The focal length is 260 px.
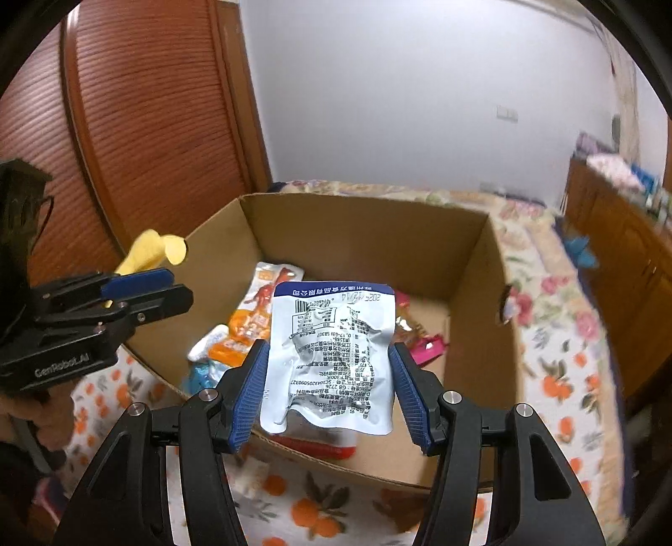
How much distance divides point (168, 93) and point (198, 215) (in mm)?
525

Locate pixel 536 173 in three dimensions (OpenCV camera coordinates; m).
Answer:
(1.596, -0.807, 1.389)

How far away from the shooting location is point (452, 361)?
0.22 metres

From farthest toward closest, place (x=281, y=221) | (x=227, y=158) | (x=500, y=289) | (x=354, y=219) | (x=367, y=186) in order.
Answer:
(x=367, y=186), (x=227, y=158), (x=281, y=221), (x=354, y=219), (x=500, y=289)

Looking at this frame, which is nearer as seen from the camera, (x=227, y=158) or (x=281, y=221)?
(x=281, y=221)

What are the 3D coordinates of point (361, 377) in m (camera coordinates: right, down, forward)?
(0.014, 0.042, 0.104)

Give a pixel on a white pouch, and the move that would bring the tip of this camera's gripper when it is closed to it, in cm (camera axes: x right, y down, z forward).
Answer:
(331, 357), offset (0.0, -0.2, -1.9)

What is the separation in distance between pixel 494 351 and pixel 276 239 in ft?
0.96

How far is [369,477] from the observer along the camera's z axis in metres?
0.08

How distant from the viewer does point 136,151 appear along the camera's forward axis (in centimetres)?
60.3

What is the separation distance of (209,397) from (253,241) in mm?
303

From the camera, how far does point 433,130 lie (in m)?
1.54

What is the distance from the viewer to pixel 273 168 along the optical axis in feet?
7.21

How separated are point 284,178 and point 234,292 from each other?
215.7 centimetres

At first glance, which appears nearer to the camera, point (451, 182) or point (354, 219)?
point (354, 219)

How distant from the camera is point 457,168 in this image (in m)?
1.66

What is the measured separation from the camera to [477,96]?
4.033 feet

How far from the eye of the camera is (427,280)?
29.3 centimetres
